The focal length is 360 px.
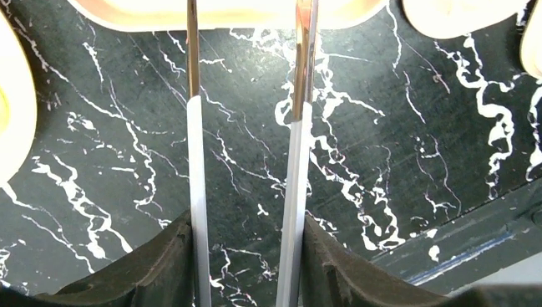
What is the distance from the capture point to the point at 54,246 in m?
0.317

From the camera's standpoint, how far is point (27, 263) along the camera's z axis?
0.321 m

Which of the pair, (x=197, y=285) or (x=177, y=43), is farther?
(x=177, y=43)

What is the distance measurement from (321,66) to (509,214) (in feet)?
0.930

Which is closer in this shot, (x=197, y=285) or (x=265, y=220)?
(x=197, y=285)

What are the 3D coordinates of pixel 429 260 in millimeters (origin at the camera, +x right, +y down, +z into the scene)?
(182, 123, 415)

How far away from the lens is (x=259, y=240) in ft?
1.160

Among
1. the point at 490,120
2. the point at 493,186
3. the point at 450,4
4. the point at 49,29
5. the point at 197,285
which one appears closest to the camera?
the point at 197,285

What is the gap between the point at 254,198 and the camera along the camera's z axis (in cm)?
32.6

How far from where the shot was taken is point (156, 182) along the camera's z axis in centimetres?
30.0

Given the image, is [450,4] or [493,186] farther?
[493,186]

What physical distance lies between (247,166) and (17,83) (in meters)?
0.174

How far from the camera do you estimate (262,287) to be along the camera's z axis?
39.1 cm

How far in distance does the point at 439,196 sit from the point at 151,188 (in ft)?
0.902

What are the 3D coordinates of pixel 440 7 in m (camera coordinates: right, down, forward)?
(0.115, -0.099, 0.256)

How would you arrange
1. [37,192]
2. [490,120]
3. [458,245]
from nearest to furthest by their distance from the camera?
1. [37,192]
2. [490,120]
3. [458,245]

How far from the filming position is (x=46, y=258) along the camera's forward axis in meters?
0.322

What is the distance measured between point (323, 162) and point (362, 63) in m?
0.088

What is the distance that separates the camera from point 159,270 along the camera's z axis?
84 millimetres

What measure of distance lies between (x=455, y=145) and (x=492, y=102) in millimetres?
45

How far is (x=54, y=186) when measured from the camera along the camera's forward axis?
0.286 meters

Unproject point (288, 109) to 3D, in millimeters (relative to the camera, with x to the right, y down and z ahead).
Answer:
(13, -34, 286)

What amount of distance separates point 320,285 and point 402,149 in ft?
0.830
